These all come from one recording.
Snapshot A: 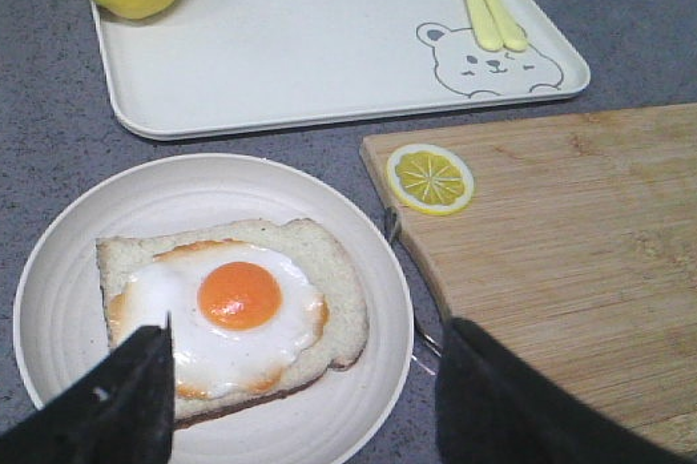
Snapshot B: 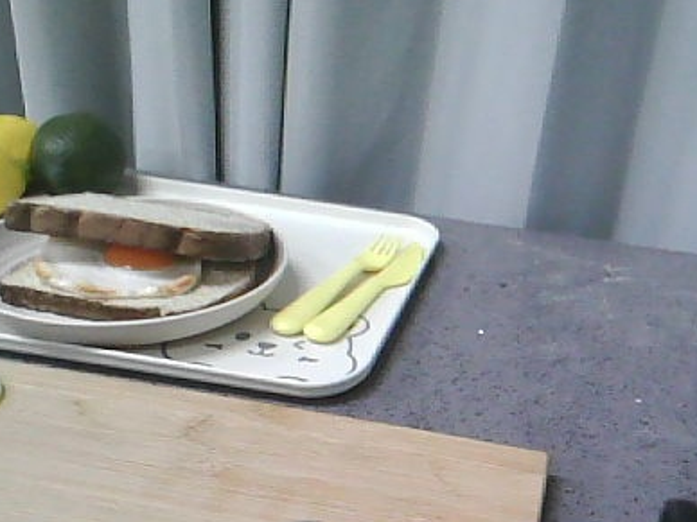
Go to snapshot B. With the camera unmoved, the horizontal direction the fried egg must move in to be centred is right.
